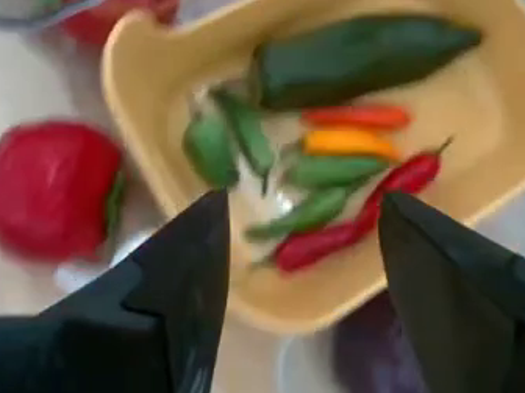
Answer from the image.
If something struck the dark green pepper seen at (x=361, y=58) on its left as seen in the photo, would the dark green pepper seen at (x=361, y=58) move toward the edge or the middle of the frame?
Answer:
The edge
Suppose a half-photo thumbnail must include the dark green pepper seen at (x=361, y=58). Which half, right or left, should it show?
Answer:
Right
